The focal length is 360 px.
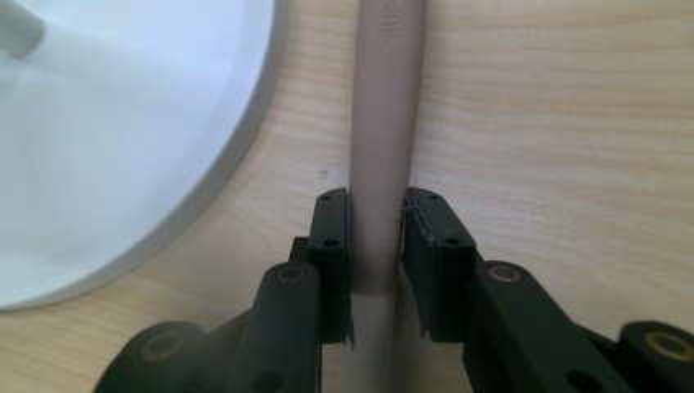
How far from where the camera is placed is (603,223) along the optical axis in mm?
106

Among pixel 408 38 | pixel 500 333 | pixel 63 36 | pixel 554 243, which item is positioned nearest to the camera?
pixel 500 333

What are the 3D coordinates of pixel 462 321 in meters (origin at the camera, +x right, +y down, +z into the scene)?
(0.024, 0.027, 0.075)

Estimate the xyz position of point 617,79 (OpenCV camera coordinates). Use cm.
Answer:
(8.8, -3.8, 11.4)

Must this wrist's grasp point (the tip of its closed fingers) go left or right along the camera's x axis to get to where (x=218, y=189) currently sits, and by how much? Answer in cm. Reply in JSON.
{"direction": "left", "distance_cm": 5.3}

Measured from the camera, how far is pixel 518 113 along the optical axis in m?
0.117

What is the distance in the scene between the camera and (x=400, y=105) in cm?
8.6

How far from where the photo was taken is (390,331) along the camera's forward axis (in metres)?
0.090

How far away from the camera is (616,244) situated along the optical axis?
0.104m

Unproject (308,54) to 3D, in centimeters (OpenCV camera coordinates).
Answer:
(-1.4, -5.3, 13.2)

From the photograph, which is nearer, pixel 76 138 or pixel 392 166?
pixel 392 166

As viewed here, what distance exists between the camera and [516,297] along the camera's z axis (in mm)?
62

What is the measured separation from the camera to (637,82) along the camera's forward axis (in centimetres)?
11.3

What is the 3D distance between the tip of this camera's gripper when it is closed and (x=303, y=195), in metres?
0.026

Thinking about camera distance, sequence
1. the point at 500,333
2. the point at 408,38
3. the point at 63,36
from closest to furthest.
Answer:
the point at 500,333 < the point at 408,38 < the point at 63,36

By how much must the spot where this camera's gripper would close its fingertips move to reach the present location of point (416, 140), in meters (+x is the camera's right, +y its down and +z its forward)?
(0.015, -0.025, 0.007)

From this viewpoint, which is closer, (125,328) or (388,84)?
(388,84)

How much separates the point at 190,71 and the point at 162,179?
3.9 centimetres

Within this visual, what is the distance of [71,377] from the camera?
0.119 metres

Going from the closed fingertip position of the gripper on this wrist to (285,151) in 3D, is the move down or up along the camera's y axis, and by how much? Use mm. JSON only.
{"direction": "up", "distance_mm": 22}

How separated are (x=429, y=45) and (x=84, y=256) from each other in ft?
0.449

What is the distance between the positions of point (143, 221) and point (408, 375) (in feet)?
0.312

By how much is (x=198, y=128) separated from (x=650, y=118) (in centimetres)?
14.5

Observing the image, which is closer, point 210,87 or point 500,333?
point 500,333

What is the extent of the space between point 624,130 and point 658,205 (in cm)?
2.5

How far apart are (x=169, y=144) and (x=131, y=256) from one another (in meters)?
0.039

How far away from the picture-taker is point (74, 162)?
0.124m
